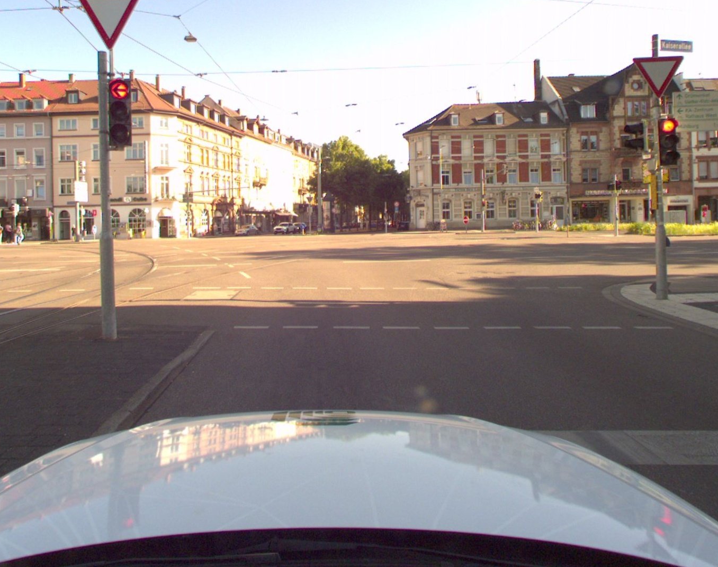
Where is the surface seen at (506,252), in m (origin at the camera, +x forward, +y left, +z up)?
(20.05, -5.43, 1.23)

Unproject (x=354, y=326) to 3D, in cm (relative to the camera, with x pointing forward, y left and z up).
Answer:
(712, 10, -56)

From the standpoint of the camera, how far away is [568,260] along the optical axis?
56.2ft

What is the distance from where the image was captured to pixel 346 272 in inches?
538

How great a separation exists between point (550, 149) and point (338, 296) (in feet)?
182

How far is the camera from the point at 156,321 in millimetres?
7184

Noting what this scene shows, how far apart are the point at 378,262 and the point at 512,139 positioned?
47.3 meters

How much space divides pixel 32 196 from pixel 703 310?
206 ft

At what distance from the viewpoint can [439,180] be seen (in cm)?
5771

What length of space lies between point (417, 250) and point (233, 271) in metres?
9.92

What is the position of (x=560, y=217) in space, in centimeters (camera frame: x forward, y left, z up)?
(5969, -2221, 761)

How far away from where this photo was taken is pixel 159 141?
54.7 m

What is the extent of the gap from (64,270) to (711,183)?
219ft

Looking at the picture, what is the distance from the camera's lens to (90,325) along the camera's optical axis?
6966 mm

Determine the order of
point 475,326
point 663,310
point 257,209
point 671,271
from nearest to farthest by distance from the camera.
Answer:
1. point 475,326
2. point 663,310
3. point 671,271
4. point 257,209

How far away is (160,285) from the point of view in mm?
10940

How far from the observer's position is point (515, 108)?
60925 mm

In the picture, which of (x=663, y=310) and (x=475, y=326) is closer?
(x=475, y=326)

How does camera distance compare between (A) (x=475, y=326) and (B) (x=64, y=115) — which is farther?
(B) (x=64, y=115)

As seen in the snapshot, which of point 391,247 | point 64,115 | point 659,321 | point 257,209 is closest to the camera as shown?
point 659,321

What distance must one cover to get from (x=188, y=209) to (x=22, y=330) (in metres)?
52.6

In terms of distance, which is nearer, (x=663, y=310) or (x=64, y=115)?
(x=663, y=310)

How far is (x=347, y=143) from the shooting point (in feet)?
223
